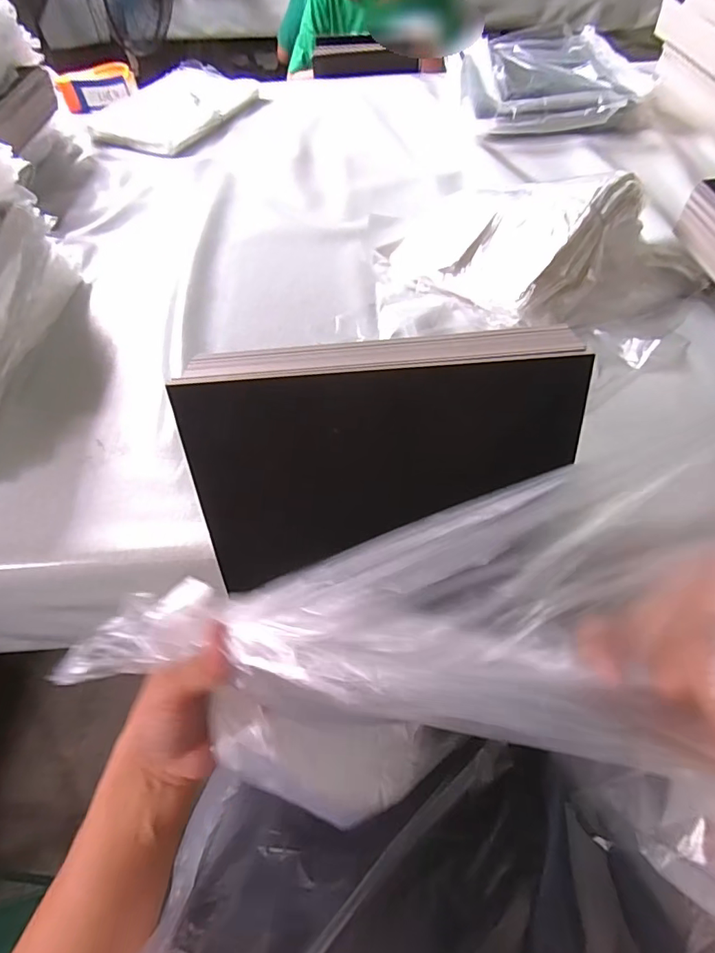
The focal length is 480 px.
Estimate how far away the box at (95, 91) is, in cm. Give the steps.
Opposite edges: (62, 97), (135, 79)
Physical span ≈ 16.4 cm
Span in the image = √((135 - 62)² + (97 - 79)²) = 75 px
Depth = focal length × physical span / span in the image = 480 × 16.4 / 75 = 105.0 cm
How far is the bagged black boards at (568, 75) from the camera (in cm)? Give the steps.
Opposite edges: (460, 88), (654, 75)
Physical span ≈ 38.9 cm
Span in the image = √((654 - 460)² + (88 - 75)²) = 194 px
Depth = focal length × physical span / span in the image = 480 × 38.9 / 194 = 96.2 cm
